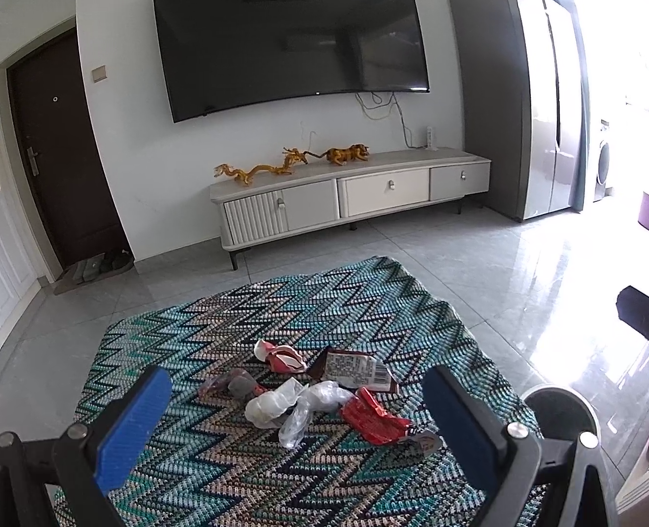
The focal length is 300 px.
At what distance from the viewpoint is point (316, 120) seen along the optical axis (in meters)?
1.607

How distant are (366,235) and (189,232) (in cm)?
103.9

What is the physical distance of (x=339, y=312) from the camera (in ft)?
1.492

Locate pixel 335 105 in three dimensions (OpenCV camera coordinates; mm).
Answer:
(84, -938, 1607)

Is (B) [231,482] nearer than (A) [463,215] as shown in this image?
Yes

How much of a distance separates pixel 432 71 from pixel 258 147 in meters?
1.331

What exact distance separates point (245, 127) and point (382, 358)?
4.916ft

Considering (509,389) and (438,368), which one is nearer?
(438,368)

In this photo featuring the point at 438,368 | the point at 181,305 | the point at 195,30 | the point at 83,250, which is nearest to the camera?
the point at 438,368

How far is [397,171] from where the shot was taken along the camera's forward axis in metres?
1.613

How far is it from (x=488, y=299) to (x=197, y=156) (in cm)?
160.9

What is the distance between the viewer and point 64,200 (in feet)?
5.545

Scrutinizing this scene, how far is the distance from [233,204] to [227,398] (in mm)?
1184

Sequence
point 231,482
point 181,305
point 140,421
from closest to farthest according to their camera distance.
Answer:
point 140,421, point 231,482, point 181,305

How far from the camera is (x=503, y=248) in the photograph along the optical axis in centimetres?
149.7

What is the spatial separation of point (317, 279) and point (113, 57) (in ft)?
5.529

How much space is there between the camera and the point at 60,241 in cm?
180.9

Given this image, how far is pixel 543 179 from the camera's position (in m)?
1.636

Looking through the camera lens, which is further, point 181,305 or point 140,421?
point 181,305

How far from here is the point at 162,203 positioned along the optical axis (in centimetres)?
151.4

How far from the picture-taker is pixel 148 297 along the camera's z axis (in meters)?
1.387

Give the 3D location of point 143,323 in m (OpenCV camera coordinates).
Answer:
(-0.324, 0.105, 0.462)

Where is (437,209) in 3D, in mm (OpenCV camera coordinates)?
(802, -382, 1997)
